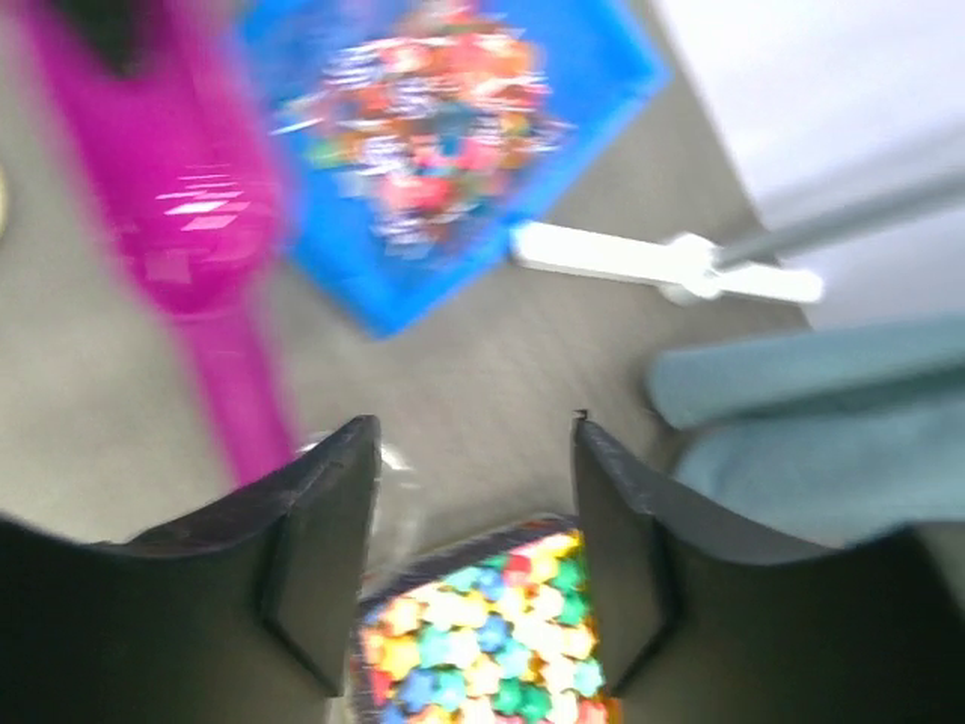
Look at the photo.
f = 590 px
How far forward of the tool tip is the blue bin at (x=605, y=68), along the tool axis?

About 0.313 m.

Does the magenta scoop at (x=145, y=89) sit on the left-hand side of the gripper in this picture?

Yep.

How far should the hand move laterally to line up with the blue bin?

Right 0.080 m.

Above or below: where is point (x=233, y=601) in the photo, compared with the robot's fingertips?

Below.

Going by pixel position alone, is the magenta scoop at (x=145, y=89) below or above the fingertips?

Above.

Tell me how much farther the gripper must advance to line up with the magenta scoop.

About 0.078 m.

